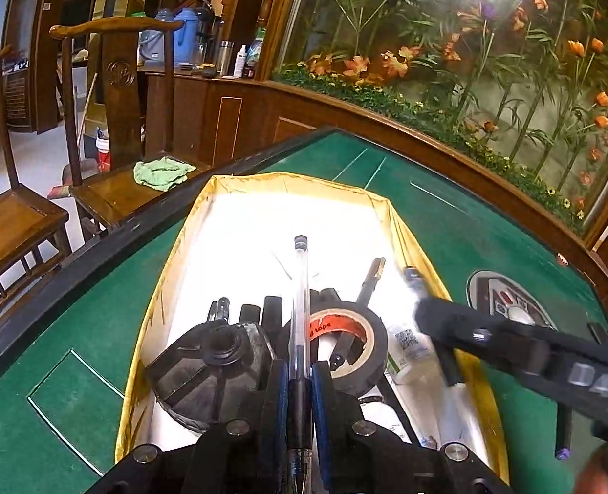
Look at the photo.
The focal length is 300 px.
Tell me how much more distant the green cloth @ <162, 171> is than the dark pen @ <369, 281>.
=> 0.595 m
Tell me how much more distant the yellow-rimmed white tray @ <223, 188> is than the black tape roll @ <367, 345>.
=> 0.133 m
Tell me how much more distant the point at <299, 106> is than the point at <265, 160>.
=> 0.877 m
Tell me how much more distant the point at <410, 173> is than the point at <57, 333>.
=> 0.437 m
Tell me how much more distant the point at <166, 212> is than the point at <221, 308>.
=> 0.064 m
Can you tell how far the point at <265, 76> is from the camera?
=> 1.276 m
